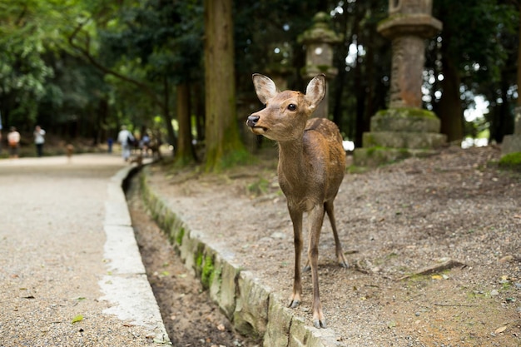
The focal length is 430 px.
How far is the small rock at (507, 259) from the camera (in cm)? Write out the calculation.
Opposite edges: (498, 260), (514, 258)
Actual span ≈ 13.0 cm
Span in the image = √((514 − 498)² + (260 − 258)²) = 16 px
Distance = focal length × actual span ÷ span in the image = 430 × 13.0 ÷ 16 = 349.4 cm
